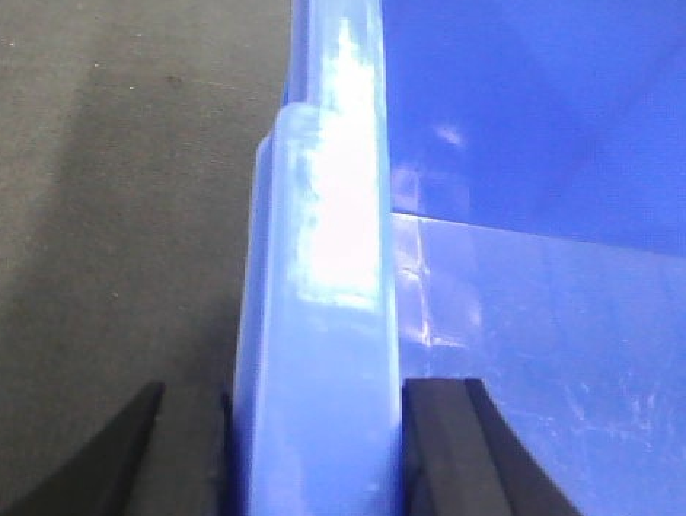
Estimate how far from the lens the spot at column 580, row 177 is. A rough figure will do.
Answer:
13 inches
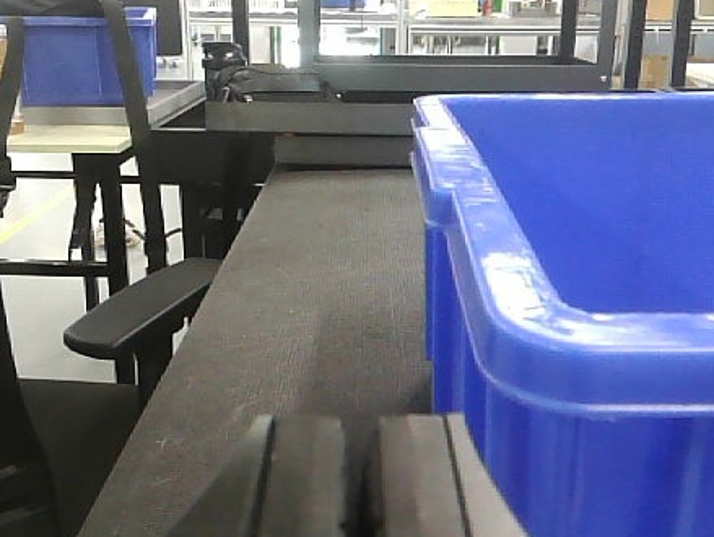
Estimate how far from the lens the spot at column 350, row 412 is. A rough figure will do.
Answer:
19 inches
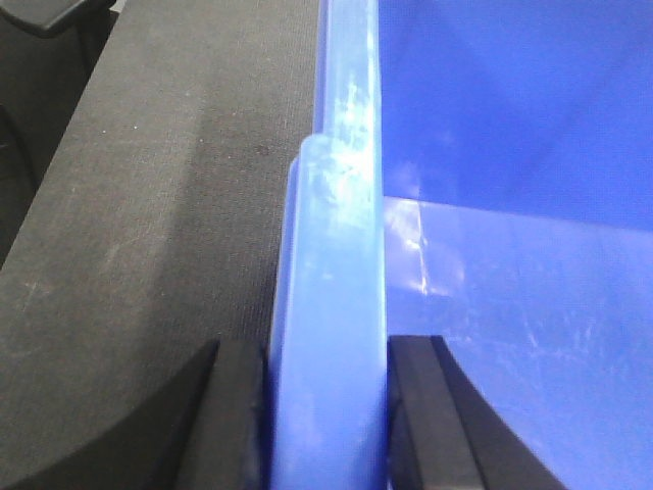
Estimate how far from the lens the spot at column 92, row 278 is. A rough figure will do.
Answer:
13 inches
